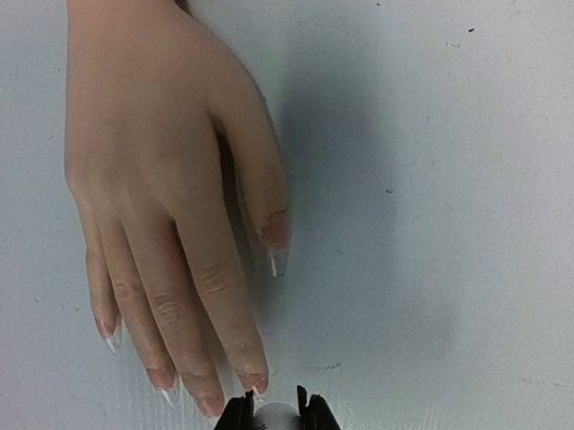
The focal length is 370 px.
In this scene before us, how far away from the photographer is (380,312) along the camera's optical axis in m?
0.139

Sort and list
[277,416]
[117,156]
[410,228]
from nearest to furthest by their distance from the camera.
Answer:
[277,416] → [117,156] → [410,228]

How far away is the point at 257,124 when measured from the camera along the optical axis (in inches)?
5.24

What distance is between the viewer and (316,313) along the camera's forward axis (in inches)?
5.57

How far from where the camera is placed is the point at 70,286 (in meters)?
0.153

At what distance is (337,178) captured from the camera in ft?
0.479

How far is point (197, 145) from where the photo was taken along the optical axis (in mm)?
123

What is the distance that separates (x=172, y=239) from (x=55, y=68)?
133 mm

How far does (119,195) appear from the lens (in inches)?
4.81

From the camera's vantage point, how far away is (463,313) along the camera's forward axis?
13.6 cm

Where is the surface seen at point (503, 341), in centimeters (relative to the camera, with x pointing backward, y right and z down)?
(-13.2, 9.2, 5.3)

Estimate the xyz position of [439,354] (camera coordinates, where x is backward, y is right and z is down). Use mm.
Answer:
(-135, 62, 56)

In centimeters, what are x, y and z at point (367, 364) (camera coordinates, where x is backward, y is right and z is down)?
(-13.7, 3.2, 6.0)

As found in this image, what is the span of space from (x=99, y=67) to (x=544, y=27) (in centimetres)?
21.0

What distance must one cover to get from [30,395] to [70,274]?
0.255 ft

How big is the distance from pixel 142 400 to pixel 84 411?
0.122 feet

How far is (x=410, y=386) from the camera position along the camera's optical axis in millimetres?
135

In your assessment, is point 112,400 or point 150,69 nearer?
point 150,69

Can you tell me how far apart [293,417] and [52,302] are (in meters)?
0.138

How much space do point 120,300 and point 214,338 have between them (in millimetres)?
41

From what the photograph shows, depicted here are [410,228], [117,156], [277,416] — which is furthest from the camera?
[410,228]
